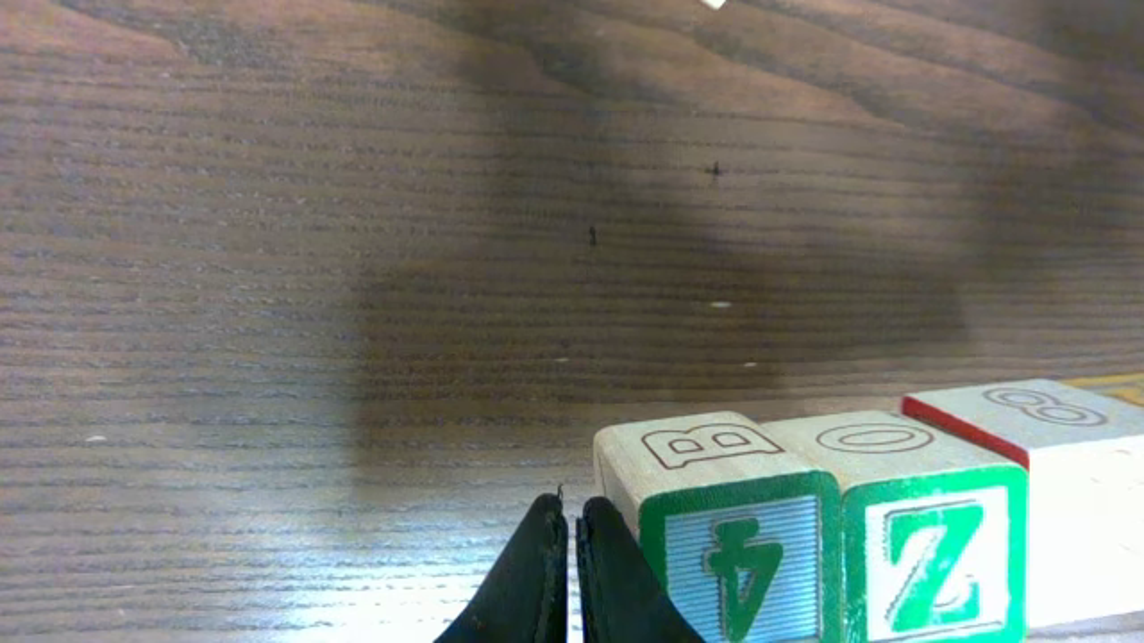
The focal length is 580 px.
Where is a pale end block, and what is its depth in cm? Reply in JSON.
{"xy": [724, 501], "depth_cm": 7.8}
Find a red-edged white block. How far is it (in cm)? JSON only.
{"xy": [1059, 427], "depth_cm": 9.0}
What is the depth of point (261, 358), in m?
0.128
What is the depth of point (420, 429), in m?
0.135
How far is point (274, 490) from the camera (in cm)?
12.8
